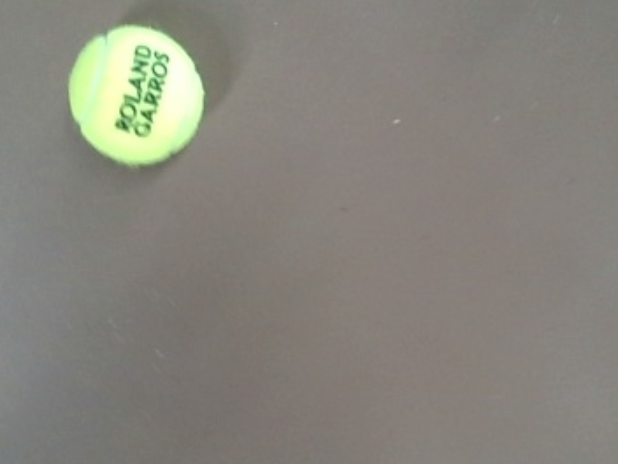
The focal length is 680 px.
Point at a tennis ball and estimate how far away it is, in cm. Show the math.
Location: (136, 94)
Opposite edges: (86, 46), (184, 144)
Size in pixels = √((184 − 86)² + (144 − 46)²) = 139 px
True size ≈ 6.7 cm
Depth = focal length × true size ÷ size in pixels = 680 × 6.7 ÷ 139 = 32.8 cm
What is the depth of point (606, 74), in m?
0.416
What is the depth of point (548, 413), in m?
0.508
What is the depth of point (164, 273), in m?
0.429
